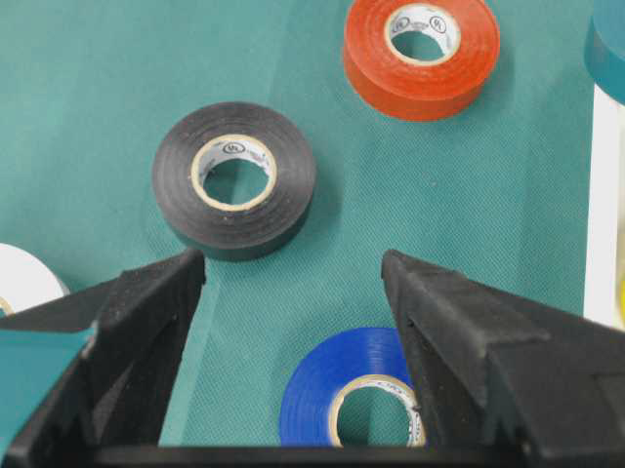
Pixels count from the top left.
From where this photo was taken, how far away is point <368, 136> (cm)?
30.0 centimetres.
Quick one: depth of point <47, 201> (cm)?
28.2 centimetres.
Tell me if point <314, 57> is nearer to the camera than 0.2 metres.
Nope.
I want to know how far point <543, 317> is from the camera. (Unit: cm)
10.0 centimetres.
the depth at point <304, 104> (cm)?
30.5 centimetres.
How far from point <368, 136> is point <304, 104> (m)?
0.035 metres.
